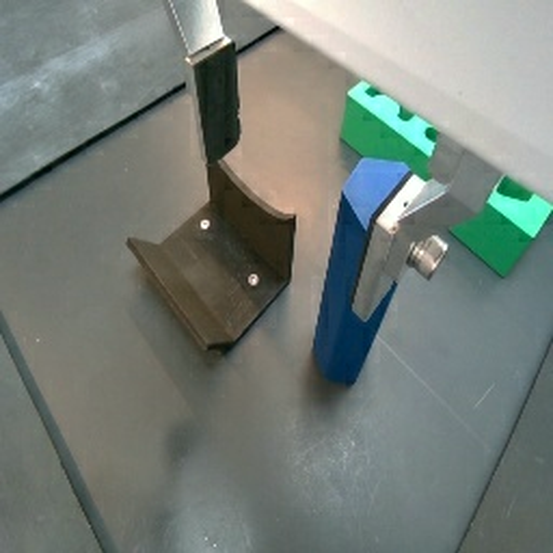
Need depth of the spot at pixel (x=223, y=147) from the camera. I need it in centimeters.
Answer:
About 16.8 centimeters
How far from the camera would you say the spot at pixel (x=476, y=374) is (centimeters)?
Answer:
About 30.2 centimeters
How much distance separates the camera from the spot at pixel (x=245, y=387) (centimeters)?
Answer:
About 29.3 centimeters
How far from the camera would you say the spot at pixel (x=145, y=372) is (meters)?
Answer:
About 0.298 meters
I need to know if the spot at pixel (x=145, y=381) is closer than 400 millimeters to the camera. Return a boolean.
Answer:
True
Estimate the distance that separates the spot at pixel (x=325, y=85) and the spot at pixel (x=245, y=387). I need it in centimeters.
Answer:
About 36.6 centimeters
